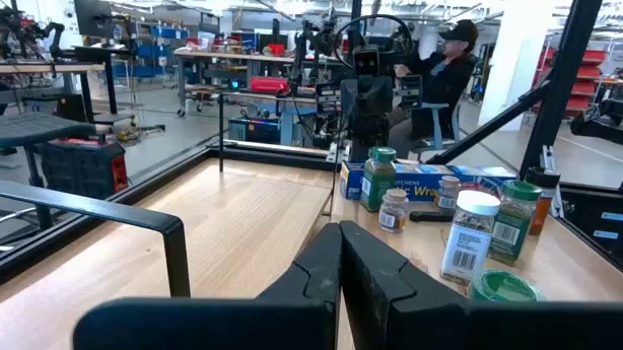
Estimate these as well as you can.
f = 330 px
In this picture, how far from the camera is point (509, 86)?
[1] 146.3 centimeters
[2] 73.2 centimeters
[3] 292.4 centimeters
3
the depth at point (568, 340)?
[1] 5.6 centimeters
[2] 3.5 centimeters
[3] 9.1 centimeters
2
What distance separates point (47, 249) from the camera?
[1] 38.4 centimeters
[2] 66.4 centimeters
1
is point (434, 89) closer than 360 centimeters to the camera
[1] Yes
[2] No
1
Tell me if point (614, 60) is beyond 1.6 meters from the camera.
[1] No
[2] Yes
2
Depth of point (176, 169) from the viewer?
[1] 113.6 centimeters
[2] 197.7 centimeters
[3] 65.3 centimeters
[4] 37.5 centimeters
3
